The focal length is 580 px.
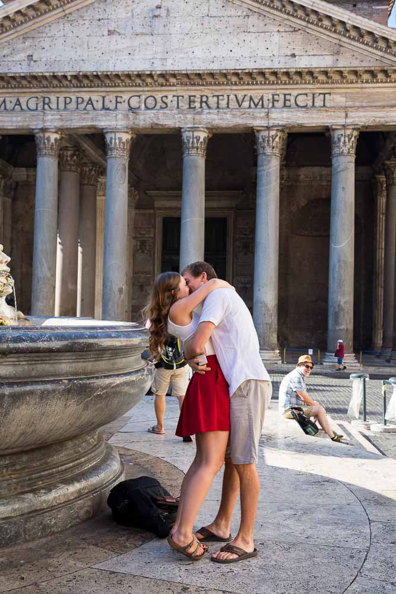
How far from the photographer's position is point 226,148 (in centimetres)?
2986

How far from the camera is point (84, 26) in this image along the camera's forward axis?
21.2 m

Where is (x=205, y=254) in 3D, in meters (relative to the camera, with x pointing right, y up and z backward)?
(0.37, 2.21, -30.39)

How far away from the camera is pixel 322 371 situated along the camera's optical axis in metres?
19.6

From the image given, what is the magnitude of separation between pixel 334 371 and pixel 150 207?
15.5m

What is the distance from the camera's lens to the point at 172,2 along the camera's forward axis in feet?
68.7

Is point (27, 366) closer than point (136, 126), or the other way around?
point (27, 366)

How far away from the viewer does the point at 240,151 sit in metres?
29.8

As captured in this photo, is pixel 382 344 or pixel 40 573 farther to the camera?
pixel 382 344

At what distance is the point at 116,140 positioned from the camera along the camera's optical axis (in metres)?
21.1

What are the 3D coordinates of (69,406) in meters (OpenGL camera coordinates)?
(-0.74, -0.63, -3.38)

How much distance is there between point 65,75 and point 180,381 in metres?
17.0

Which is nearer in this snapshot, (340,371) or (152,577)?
(152,577)

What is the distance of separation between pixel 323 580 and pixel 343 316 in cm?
1807

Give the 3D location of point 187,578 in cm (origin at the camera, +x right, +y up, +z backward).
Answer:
(-5, -142, -295)

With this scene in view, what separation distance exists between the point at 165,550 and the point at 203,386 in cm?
97

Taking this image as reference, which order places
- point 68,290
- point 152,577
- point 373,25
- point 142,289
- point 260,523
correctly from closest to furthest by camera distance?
point 152,577 → point 260,523 → point 373,25 → point 68,290 → point 142,289

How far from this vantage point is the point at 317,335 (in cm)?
2855

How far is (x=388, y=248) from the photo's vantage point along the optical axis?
24.8m

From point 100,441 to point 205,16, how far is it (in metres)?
19.7

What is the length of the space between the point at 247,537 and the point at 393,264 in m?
23.0

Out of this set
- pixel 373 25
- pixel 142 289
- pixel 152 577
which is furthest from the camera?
pixel 142 289

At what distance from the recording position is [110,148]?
21.0 meters
